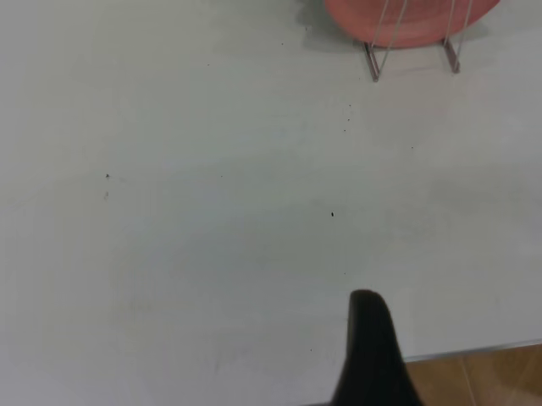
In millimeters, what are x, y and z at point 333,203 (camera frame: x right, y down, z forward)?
(52, -5, 484)

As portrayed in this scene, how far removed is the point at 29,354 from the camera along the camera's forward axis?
437 mm

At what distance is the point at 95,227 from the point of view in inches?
19.21

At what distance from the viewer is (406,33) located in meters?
0.541

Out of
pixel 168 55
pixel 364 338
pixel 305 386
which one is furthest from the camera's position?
pixel 168 55

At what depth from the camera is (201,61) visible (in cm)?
58.3

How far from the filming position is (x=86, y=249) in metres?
0.479

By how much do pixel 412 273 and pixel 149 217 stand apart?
0.807ft

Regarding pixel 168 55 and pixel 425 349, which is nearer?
pixel 425 349

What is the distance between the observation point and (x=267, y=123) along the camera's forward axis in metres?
0.531

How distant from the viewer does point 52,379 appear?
42.7cm

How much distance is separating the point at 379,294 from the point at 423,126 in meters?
0.183

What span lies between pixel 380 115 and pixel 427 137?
52 millimetres

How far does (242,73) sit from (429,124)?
206 millimetres

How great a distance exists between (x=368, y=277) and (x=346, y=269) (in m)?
0.020

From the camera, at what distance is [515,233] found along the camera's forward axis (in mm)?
468

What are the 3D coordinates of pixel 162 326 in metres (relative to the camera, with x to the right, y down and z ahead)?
(-0.098, 0.100, 0.445)

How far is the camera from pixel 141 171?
0.516 meters

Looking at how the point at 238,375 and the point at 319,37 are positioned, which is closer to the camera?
the point at 238,375

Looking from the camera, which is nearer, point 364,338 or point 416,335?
point 364,338

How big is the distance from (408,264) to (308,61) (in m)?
0.256

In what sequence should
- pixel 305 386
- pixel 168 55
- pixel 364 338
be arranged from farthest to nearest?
pixel 168 55
pixel 305 386
pixel 364 338

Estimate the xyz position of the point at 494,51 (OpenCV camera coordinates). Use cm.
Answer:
(23.8, -17.3, 57.3)
